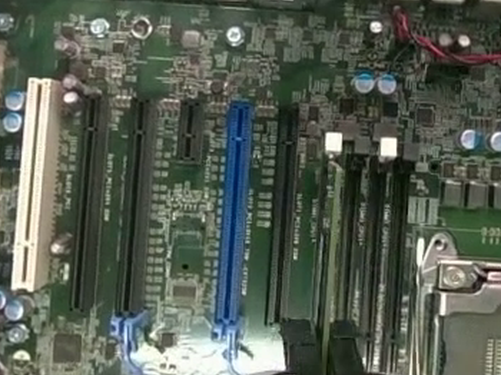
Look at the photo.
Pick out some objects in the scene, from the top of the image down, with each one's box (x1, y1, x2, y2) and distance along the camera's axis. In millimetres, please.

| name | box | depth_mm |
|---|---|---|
| blue capacitor | [352, 72, 376, 94] | 232 |
| blue capacitor | [376, 73, 398, 96] | 231 |
| white PCI slot | [11, 79, 62, 292] | 224 |
| black RAM slot | [70, 96, 109, 312] | 231 |
| black expansion slot | [116, 97, 159, 313] | 234 |
| black RAM slot | [176, 100, 205, 163] | 236 |
| blue expansion slot | [213, 102, 253, 355] | 235 |
| black expansion slot | [265, 106, 299, 325] | 236 |
| blue capacitor | [1, 112, 23, 135] | 232 |
| black RAM slot | [335, 156, 365, 321] | 225 |
| black RAM slot | [359, 159, 388, 368] | 236 |
| black RAM slot | [379, 162, 412, 374] | 229 |

